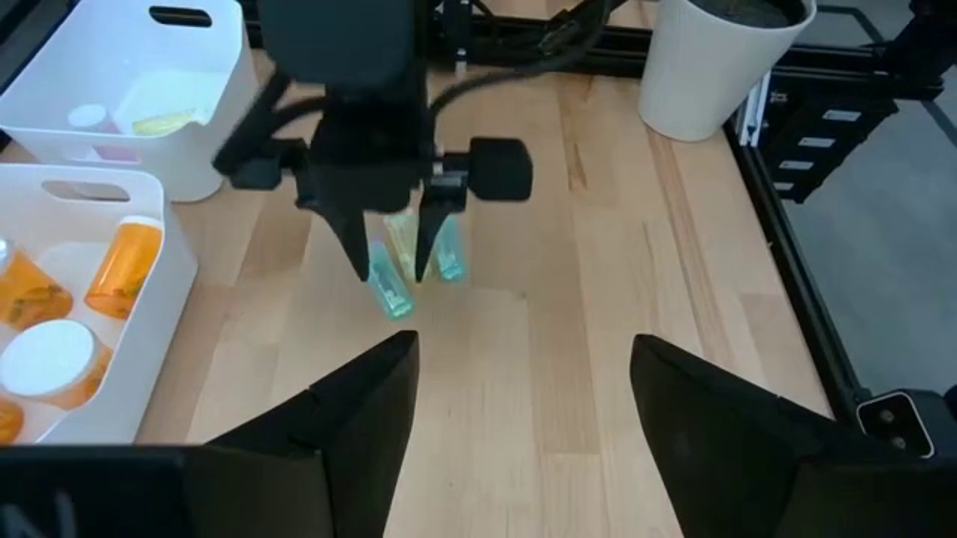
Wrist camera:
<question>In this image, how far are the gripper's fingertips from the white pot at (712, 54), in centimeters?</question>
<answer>43.9 centimeters.</answer>
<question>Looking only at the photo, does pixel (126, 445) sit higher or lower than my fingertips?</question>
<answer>Lower.</answer>
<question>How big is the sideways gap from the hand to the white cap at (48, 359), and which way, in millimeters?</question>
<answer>Left by 258 millimeters.</answer>
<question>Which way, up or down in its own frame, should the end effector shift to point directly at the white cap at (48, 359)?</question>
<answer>Down.</answer>
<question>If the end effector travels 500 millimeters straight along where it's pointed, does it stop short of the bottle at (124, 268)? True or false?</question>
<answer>False.</answer>
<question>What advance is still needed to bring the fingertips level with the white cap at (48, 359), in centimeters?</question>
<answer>14.2 centimeters.</answer>
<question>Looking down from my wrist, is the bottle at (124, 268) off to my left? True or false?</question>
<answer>True.</answer>
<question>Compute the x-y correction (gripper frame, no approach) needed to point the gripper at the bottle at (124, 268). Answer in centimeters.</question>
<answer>Left by 26.2 centimeters, down by 5.5 centimeters.</answer>
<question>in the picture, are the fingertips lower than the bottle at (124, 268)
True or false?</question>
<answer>True.</answer>
